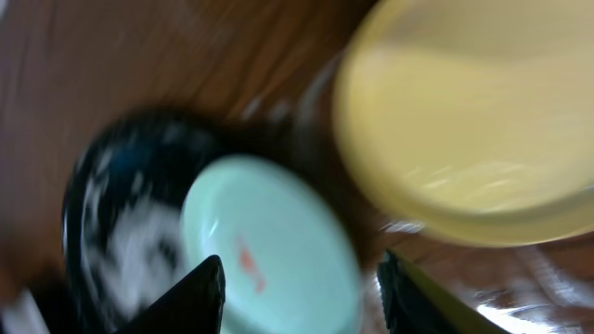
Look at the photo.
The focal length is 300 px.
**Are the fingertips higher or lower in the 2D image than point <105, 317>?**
higher

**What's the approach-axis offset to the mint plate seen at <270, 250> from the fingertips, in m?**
roughly 0.141 m

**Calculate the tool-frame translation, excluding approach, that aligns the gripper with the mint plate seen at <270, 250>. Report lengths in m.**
0.022 m to the left, then 0.109 m down

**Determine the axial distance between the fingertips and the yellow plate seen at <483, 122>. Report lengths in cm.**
roughly 12.5 cm

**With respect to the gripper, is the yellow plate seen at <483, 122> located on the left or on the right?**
right

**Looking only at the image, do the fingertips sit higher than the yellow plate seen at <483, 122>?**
no

